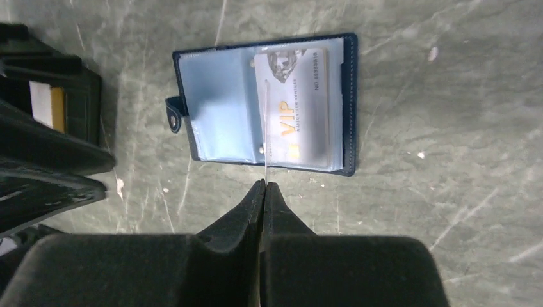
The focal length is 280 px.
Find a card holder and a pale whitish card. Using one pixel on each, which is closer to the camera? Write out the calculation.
Card holder: pixel (216, 102), depth ≈ 23.8 cm
Pale whitish card: pixel (291, 68), depth ≈ 19.8 cm
Comparison: 19.8 < 23.8
Answer: pale whitish card
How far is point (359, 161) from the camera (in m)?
0.216
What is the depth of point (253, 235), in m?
0.080
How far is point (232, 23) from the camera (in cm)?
22.0
